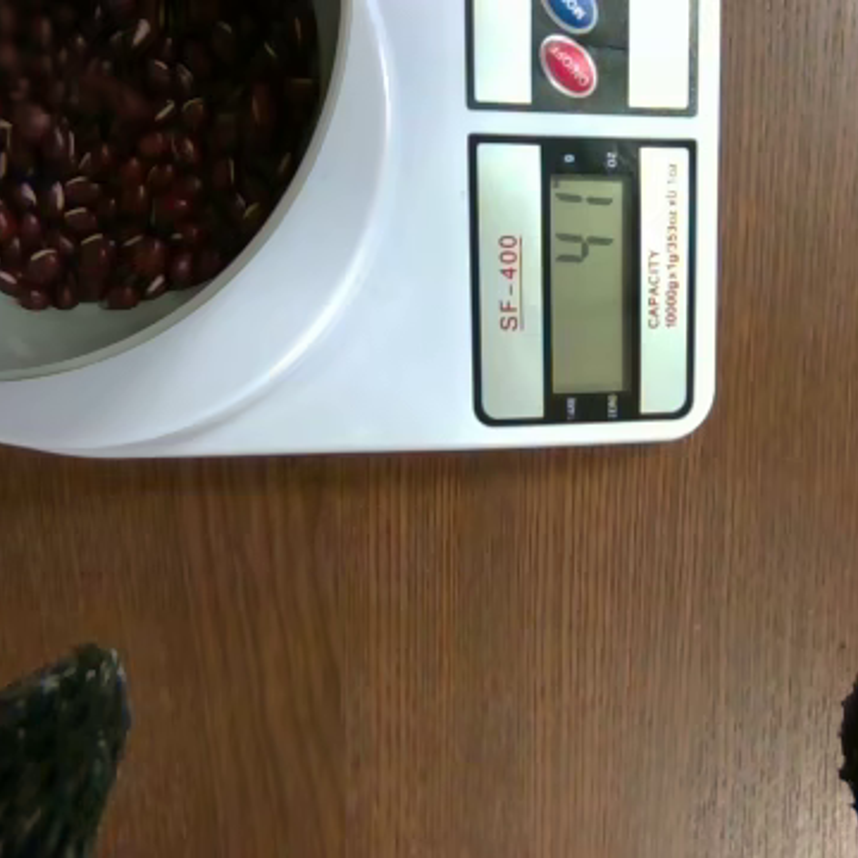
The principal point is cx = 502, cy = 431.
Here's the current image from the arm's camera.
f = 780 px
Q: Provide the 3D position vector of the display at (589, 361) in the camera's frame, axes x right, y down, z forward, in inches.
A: (0.9, -0.7, 7.6)
